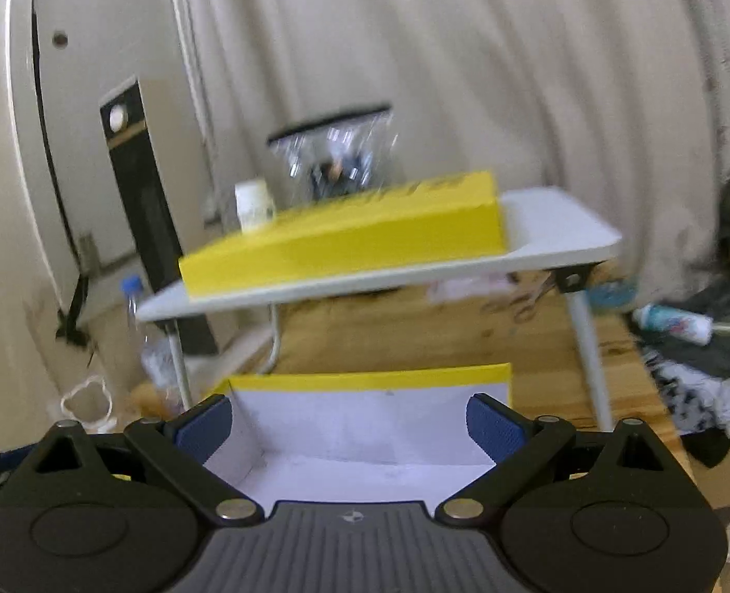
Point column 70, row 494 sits 0.046 meters from the camera.
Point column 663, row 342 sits 0.545 meters from the camera.
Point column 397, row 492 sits 0.358 meters from the camera.
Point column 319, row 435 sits 0.409 meters from the camera.
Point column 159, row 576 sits 0.036 meters from the camera.
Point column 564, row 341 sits 0.543 meters from the camera.
